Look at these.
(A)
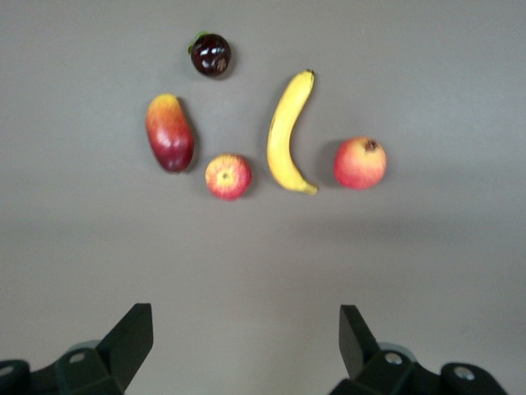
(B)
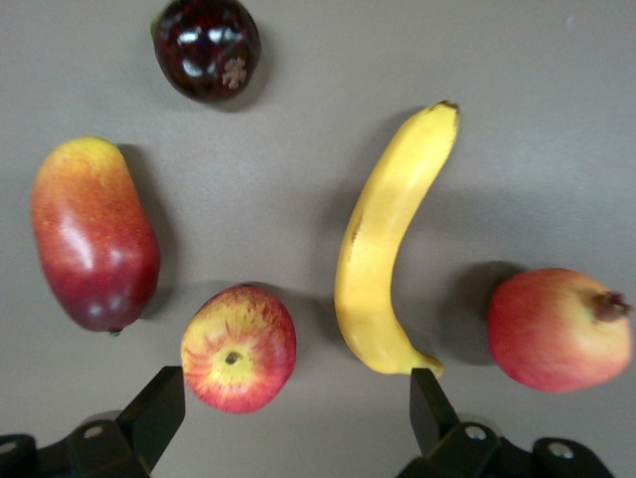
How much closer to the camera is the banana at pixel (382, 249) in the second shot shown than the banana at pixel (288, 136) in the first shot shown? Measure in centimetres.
25.1 cm
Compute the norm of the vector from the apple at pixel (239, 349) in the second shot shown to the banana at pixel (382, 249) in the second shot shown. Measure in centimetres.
approximately 10.5 cm
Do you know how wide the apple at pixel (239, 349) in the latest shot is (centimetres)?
approximately 6.8 cm
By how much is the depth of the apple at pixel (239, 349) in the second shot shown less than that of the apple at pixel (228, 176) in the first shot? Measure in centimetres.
25.3 cm
